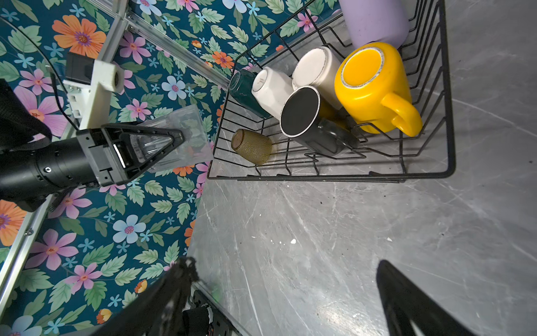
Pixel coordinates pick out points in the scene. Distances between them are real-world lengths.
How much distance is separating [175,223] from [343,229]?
2.215 ft

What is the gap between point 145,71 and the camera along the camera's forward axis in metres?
0.683

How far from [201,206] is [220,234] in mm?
183

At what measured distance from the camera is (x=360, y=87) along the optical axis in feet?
0.727

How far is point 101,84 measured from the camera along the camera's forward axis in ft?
0.759

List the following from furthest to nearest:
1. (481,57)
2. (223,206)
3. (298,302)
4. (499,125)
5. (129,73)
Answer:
(129,73) > (223,206) > (298,302) > (481,57) > (499,125)

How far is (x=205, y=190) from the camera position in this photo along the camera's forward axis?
71.0cm

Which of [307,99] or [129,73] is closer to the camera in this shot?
[307,99]

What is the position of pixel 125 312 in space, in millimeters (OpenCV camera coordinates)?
(-55, 49, 66)

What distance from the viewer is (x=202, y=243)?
2.038 ft

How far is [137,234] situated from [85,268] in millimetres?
139

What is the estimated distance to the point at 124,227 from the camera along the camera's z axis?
62.7 centimetres

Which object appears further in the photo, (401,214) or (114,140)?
(401,214)

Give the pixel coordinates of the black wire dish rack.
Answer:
(449,116)

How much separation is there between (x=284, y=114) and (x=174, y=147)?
0.553 ft

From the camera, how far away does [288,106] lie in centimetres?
30.9

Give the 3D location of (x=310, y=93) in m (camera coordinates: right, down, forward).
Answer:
(0.044, -0.095, 0.279)

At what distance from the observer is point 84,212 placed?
1.850ft
